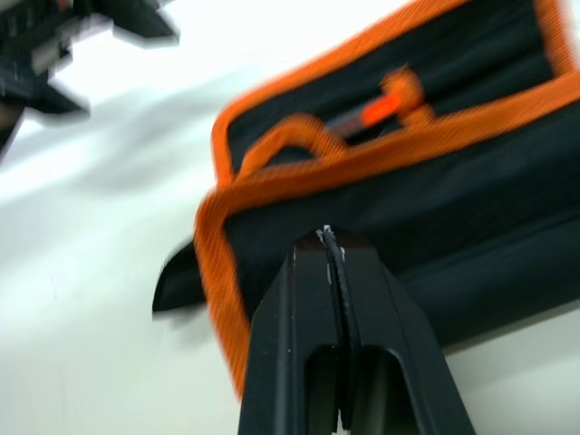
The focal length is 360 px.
Q: Need depth of the point at (275,190) from the camera.
A: 12 centimeters.
Q: Between the point at (414,218) and the point at (345,393), what's closest to the camera?
A: The point at (345,393).
Q: Would you say the point at (242,112) or the point at (343,165) is farther from the camera?
A: The point at (242,112).
Q: Please identify which of the point at (353,42) and the point at (407,272) is nearest the camera.
A: The point at (407,272).
Q: From the point at (407,272), how far is the point at (345,393)?
A: 5 centimeters.
